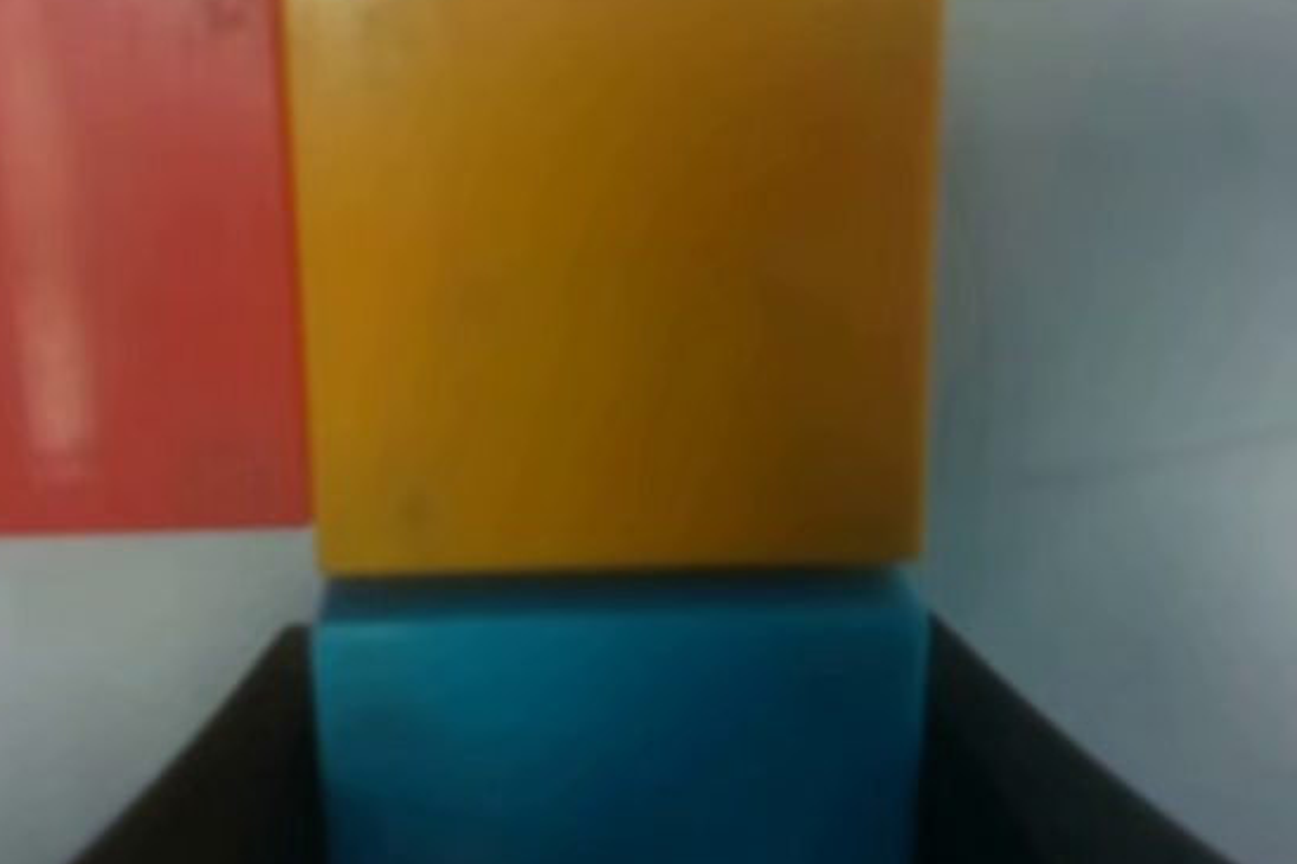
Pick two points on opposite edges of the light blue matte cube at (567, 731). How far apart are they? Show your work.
True size ≈ 4.0 cm
Edge pixels: (318, 731), (921, 731)
Apparent size = 921 - 318 = 603 px
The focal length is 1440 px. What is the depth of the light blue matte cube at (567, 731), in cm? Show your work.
Distance from the camera = focal length × true size / apparent size = 1440 × 4.0 / 603 = 9.6 cm
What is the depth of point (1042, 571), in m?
0.136
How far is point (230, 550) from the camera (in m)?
0.133
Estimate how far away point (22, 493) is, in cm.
10.2
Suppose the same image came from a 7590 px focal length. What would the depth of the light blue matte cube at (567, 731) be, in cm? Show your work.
Distance from the camera = focal length × true size / apparent size = 7590 × 4.0 / 603 = 50.3 cm
